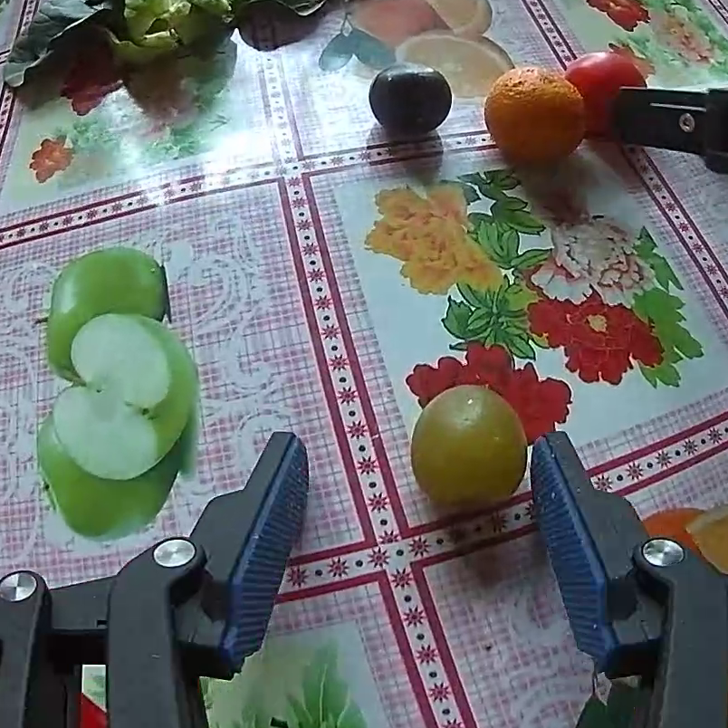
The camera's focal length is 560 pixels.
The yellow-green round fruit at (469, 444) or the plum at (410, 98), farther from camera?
the plum

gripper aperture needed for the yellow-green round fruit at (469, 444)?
approximately 1.0 in

